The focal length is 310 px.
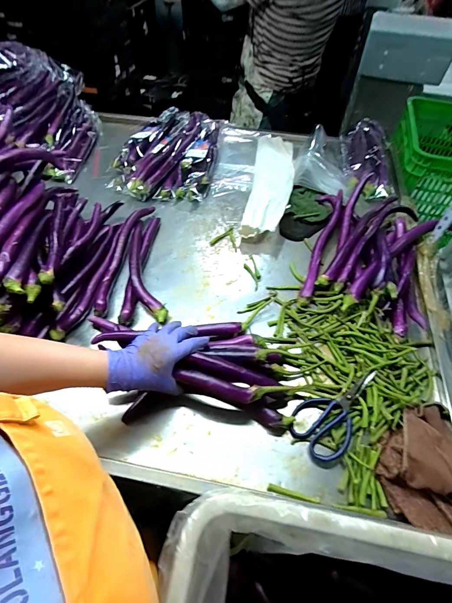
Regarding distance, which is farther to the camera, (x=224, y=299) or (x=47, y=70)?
(x=47, y=70)

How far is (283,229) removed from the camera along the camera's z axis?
32.73 inches

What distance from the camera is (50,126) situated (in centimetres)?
111.1

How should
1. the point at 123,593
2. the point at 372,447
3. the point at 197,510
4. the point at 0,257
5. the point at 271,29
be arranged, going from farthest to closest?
the point at 271,29 → the point at 0,257 → the point at 372,447 → the point at 197,510 → the point at 123,593

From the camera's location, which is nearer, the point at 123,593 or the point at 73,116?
the point at 123,593

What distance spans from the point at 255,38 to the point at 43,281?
45.25 inches

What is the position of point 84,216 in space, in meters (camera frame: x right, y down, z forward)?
(-0.401, -0.242, 0.885)

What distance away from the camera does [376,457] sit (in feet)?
1.587

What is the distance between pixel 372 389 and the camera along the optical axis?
547mm

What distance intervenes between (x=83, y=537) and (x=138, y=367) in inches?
10.43

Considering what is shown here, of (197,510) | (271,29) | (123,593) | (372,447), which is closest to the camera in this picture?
(123,593)

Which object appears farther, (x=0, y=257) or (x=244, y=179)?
(x=244, y=179)

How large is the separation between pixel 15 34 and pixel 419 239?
8.979ft

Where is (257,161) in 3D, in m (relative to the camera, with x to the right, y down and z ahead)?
(0.102, -0.456, 1.013)

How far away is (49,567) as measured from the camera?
18.9 centimetres

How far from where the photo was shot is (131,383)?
1.514 feet

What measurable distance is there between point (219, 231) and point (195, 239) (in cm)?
6.7

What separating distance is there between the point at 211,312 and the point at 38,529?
499 millimetres

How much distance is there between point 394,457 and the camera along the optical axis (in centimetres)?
46.8

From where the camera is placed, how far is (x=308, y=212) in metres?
0.860

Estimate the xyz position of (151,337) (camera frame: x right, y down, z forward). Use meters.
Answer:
(-0.125, 0.061, 0.521)

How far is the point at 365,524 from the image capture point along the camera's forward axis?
0.333 metres

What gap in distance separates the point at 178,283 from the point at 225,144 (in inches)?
25.80
